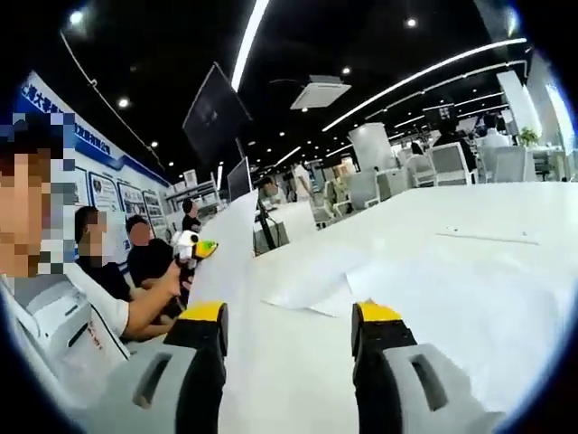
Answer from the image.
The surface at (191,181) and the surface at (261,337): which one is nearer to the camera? the surface at (261,337)
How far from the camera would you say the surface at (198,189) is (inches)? 178.2 in
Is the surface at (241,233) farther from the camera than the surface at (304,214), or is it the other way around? the surface at (304,214)
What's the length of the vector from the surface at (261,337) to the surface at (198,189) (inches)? 195.8 in
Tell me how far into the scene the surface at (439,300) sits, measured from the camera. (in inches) 7.1 in
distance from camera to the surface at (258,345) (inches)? 8.9 in
